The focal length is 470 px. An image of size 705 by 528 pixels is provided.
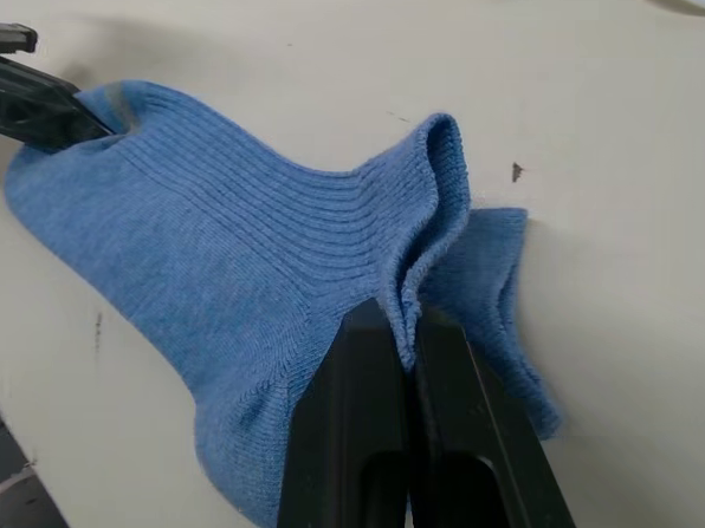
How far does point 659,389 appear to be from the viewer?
0.336 feet

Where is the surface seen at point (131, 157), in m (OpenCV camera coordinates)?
(-0.086, -0.042, 0.179)

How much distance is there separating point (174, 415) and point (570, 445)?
10.3 centimetres

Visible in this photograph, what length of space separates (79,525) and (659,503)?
0.15m

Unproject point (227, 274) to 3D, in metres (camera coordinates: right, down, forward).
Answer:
(-0.037, 0.003, 0.136)

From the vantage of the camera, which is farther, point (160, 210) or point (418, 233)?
point (160, 210)

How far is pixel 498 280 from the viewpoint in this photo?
4.37 inches

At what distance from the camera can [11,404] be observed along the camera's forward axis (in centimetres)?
15.8

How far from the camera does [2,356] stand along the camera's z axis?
168mm

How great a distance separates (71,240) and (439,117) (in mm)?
142

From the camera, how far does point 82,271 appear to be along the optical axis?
0.534 feet

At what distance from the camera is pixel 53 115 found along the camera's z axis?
0.618 ft

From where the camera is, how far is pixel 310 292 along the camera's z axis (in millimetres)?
122

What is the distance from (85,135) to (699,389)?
0.23 metres

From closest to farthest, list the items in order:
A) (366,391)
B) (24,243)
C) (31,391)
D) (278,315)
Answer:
(366,391) → (278,315) → (31,391) → (24,243)

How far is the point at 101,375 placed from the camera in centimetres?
14.8

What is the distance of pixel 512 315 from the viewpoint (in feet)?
0.36

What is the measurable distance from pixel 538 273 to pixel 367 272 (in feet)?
0.14

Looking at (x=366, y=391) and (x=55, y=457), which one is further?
(x=55, y=457)

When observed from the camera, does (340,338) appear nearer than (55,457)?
Yes

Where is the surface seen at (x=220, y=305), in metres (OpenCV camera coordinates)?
(-0.038, 0.012, 0.132)

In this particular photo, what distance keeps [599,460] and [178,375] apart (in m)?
0.11

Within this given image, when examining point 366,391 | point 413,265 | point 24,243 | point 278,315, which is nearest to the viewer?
point 366,391
